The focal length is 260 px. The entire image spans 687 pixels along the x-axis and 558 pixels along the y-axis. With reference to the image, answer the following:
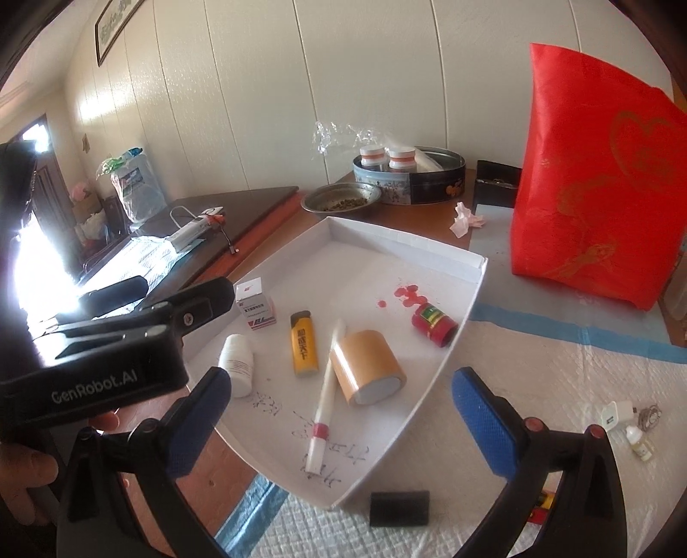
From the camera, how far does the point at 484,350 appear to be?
0.236 metres

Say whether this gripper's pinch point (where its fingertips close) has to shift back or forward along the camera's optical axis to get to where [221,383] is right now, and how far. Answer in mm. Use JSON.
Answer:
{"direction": "back", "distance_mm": 33}

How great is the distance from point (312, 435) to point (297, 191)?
83.0cm

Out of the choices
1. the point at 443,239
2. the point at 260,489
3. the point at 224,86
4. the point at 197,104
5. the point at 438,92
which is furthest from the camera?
the point at 197,104

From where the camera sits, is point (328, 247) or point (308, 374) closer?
point (308, 374)

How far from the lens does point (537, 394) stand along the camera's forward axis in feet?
0.607

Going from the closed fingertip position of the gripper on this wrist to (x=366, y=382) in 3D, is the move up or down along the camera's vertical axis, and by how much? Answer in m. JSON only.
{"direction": "down", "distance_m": 0.031}

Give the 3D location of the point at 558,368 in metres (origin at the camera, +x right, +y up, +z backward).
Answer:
(0.224, -0.082, -0.195)

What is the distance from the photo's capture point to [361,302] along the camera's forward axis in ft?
1.025

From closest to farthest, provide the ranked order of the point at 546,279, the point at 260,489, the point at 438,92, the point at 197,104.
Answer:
1. the point at 260,489
2. the point at 546,279
3. the point at 438,92
4. the point at 197,104

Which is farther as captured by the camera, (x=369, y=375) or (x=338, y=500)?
(x=369, y=375)

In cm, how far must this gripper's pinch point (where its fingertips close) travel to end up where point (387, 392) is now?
10.0

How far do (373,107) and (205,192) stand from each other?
936 mm

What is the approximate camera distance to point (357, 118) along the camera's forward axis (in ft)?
2.137

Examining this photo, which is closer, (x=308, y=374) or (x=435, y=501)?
(x=435, y=501)

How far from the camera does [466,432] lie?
181 millimetres

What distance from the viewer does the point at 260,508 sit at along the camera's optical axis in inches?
6.06

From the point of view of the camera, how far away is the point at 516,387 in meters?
0.198

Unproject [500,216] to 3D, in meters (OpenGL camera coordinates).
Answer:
(0.285, 0.132, -0.400)

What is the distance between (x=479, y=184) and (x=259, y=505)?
0.552 m

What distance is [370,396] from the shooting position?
0.655 feet

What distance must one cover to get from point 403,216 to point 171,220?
965mm

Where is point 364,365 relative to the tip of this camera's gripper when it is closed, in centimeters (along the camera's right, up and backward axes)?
(1.7, -2.1, -6.6)

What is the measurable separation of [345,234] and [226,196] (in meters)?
0.809

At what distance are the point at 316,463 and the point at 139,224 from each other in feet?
5.349

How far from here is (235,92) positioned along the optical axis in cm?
71.1

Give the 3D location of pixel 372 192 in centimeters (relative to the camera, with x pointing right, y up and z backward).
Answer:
(5.9, 18.9, -48.8)
